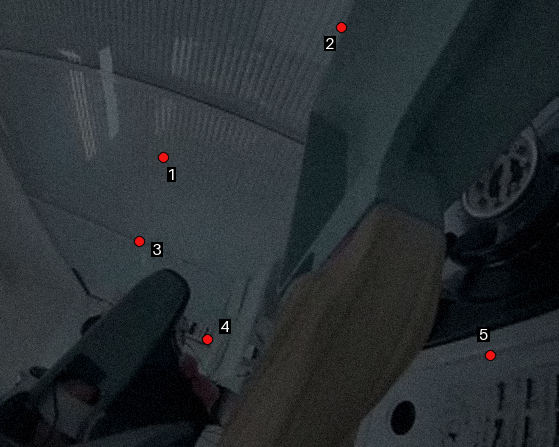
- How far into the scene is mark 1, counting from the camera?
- 113.8 cm
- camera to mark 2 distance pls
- 66.6 cm
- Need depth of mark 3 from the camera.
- 172.0 cm
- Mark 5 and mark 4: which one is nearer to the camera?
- Mark 5
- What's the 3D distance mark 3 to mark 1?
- 79.6 cm
